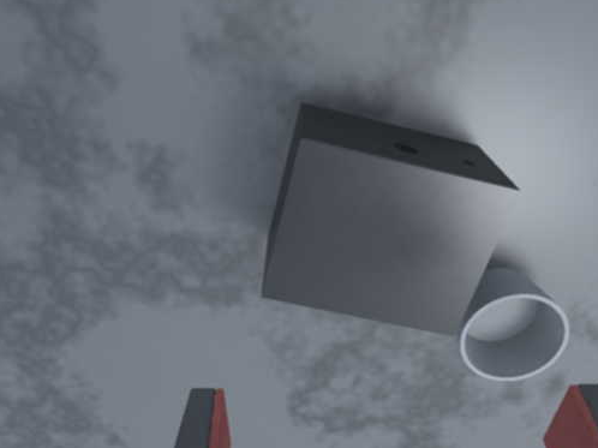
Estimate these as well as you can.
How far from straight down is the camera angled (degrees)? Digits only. 26
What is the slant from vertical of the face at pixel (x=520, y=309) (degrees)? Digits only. 90
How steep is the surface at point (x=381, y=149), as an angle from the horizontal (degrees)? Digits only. 90
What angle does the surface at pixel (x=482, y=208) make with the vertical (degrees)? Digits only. 90
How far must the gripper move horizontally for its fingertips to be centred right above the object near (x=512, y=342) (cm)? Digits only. 7.0
